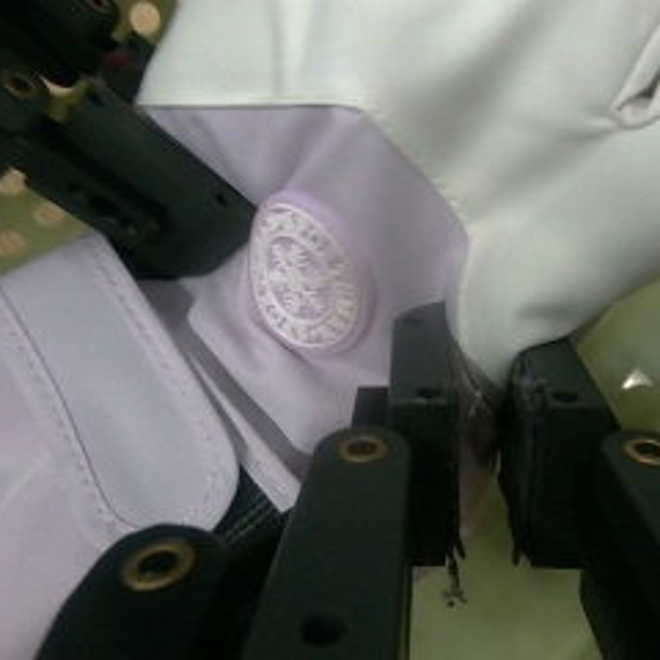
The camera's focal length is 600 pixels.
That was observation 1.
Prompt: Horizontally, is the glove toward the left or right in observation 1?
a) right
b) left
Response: a)

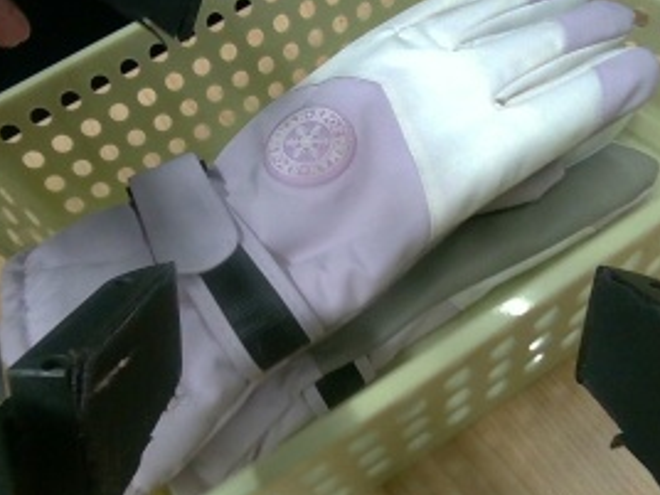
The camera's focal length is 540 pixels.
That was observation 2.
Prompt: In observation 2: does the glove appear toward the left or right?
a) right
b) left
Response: a)

